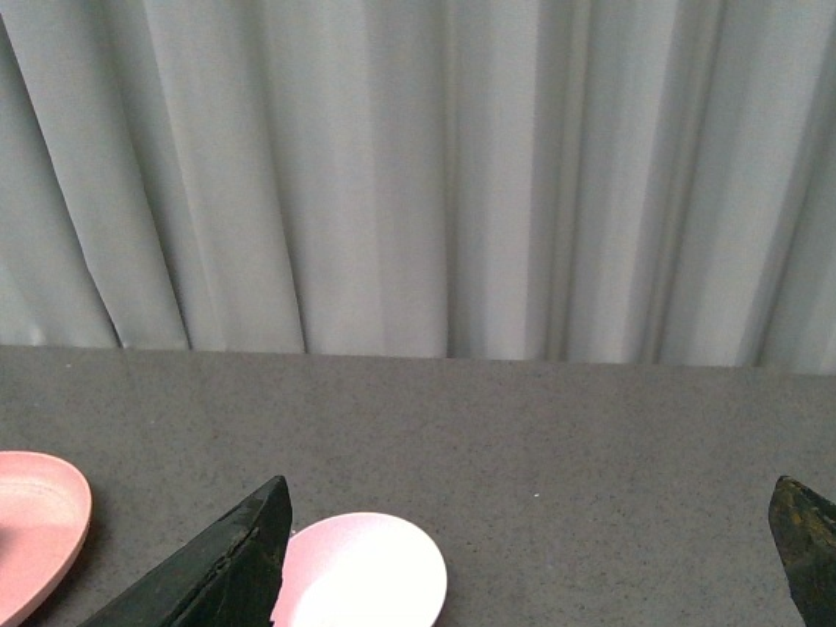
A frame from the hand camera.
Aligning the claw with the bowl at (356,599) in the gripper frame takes 9.0 centimeters left and 28.7 centimeters down.
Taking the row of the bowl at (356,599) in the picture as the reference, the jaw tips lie above it.
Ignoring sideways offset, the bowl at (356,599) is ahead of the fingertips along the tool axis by 19.8 centimeters.
